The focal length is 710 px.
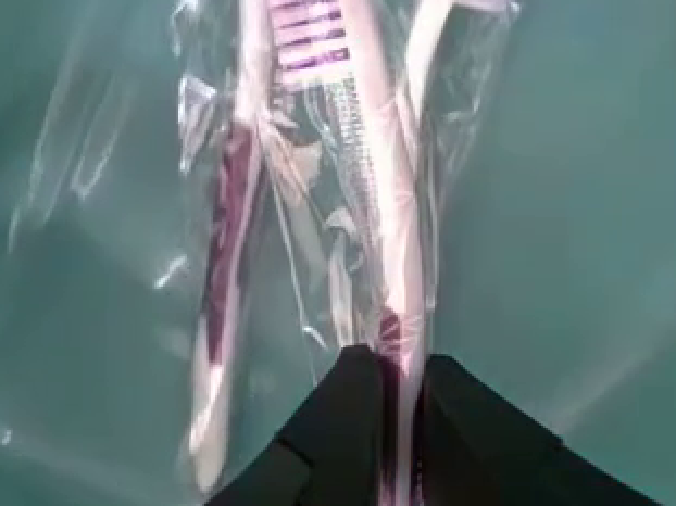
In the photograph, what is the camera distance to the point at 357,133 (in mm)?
115

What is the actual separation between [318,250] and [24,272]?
74mm

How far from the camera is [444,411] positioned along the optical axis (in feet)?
0.277

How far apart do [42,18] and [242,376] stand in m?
0.092

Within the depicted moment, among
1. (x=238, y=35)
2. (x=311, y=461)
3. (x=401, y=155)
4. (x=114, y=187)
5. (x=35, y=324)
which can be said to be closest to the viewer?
(x=311, y=461)

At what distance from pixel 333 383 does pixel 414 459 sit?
0.018 metres

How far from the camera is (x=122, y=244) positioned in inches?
6.40

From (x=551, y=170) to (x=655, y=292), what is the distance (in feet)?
0.130

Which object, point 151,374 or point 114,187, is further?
point 151,374

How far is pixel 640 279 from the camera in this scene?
159 mm

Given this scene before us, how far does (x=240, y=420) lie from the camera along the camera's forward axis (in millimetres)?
182

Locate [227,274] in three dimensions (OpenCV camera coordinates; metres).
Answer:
(-0.025, 0.005, 0.162)

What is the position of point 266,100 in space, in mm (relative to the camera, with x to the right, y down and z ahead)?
(-14, -30, 137)

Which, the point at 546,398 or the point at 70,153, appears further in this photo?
the point at 546,398

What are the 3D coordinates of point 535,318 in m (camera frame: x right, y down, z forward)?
(0.046, 0.015, 0.166)

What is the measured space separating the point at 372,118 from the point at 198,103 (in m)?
0.047

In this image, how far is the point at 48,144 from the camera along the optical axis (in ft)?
0.497

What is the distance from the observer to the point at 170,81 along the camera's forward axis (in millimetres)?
143

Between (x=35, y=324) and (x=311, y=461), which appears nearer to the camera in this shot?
(x=311, y=461)

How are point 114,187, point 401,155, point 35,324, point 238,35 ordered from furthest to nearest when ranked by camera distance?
1. point 35,324
2. point 114,187
3. point 238,35
4. point 401,155

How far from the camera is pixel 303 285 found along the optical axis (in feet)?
0.524

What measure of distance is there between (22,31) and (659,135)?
130 mm

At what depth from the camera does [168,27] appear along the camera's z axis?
13.8cm
